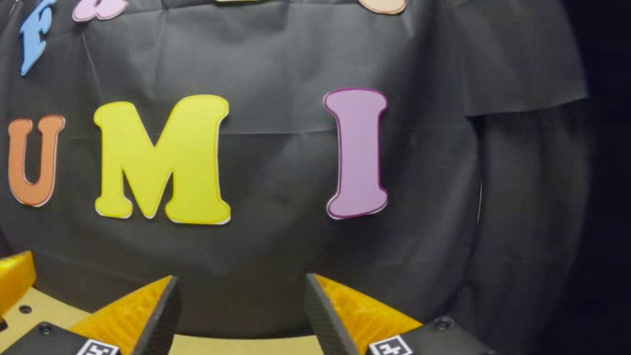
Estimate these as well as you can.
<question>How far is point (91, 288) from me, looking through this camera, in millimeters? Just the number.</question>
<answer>559</answer>
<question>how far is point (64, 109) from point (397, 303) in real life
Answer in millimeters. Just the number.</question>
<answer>1157</answer>
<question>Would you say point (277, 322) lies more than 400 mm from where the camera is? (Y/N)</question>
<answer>Y</answer>
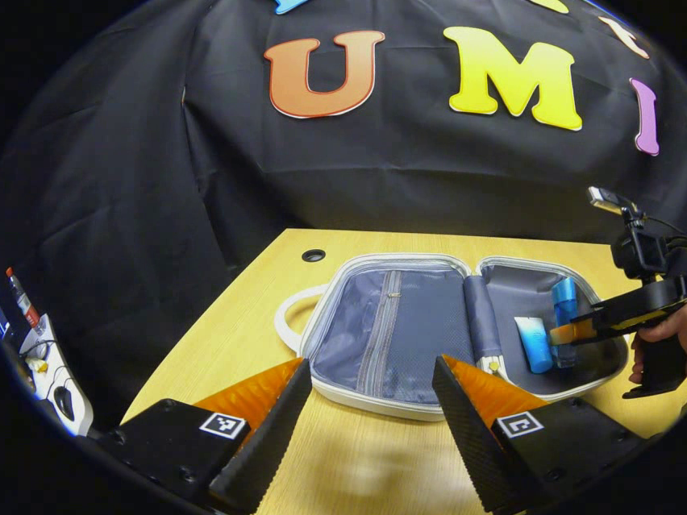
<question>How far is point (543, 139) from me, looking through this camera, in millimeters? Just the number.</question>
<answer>410</answer>
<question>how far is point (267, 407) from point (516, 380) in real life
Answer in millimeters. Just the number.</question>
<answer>304</answer>
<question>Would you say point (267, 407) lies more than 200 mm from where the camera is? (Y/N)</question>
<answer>N</answer>
